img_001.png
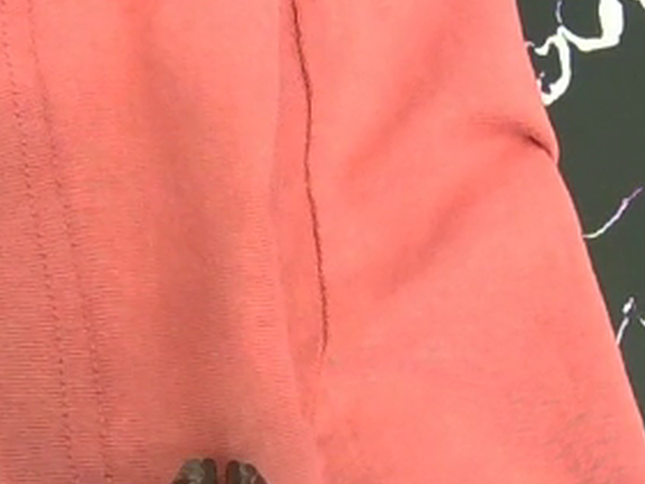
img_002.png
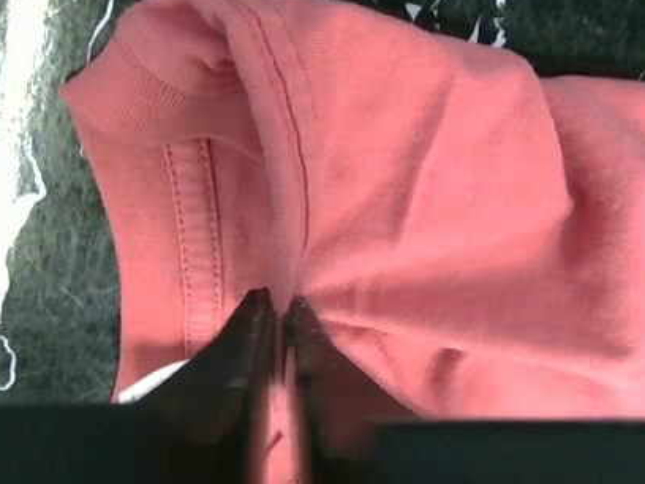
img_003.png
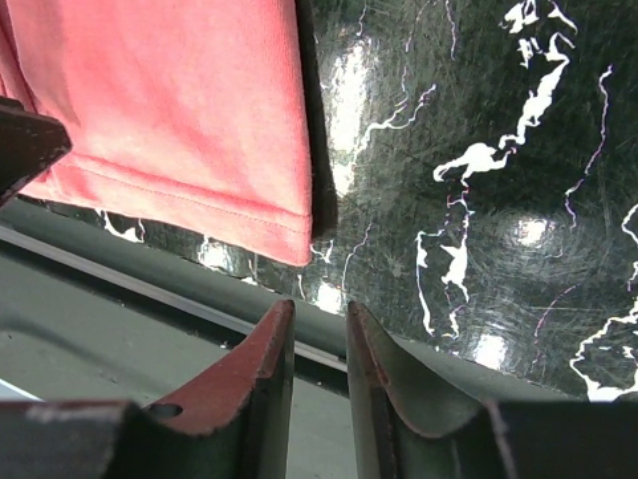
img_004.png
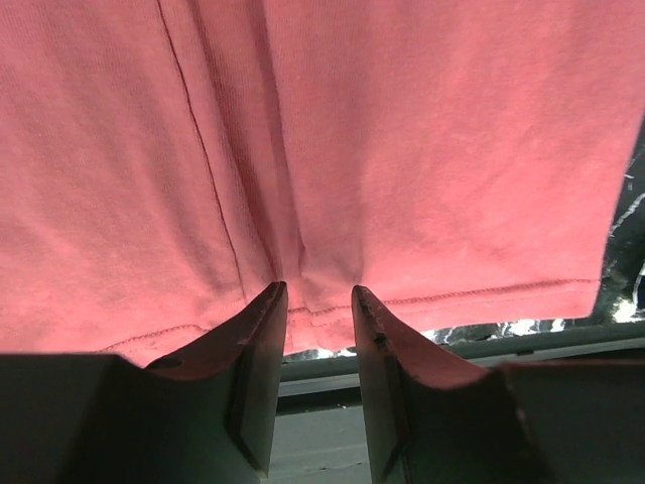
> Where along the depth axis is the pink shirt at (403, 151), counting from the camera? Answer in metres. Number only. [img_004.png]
0.126
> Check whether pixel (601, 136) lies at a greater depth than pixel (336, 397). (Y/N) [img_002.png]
Y
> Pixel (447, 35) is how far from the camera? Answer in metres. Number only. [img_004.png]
0.110
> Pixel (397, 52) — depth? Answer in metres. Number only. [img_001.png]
0.224
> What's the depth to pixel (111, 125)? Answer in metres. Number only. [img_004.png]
0.112
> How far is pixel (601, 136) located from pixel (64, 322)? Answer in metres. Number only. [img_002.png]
0.152
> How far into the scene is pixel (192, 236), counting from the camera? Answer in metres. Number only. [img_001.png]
0.163
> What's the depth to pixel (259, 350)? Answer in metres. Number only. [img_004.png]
0.100
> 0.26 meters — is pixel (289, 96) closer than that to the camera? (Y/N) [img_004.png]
Y
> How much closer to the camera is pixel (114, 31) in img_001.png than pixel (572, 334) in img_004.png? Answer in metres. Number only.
0.038
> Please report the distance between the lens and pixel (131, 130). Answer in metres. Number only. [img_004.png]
0.113
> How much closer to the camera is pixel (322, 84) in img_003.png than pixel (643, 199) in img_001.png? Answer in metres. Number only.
0.129
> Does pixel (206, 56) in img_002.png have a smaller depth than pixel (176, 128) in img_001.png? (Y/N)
Y
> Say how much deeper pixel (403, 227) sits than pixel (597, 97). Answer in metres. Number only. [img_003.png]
0.043
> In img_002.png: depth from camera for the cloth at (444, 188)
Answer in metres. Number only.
0.152
